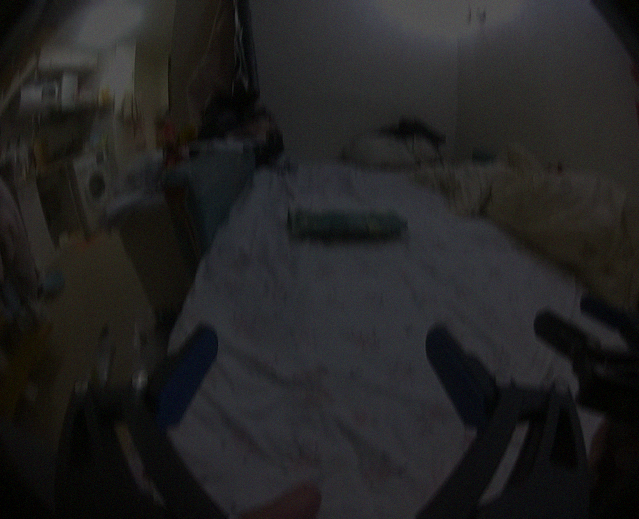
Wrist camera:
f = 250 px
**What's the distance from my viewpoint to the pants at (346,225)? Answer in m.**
0.611 m

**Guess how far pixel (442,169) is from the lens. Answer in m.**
1.150 m

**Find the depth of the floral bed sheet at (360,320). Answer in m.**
0.403 m

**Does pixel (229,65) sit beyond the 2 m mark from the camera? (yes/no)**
no

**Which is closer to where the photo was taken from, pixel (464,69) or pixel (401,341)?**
pixel (401,341)

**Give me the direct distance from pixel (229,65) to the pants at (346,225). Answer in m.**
1.119 m

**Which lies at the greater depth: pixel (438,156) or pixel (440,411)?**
pixel (438,156)

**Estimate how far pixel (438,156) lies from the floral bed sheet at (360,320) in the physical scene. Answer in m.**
1.502 m

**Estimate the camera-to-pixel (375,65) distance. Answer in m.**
1.284 m

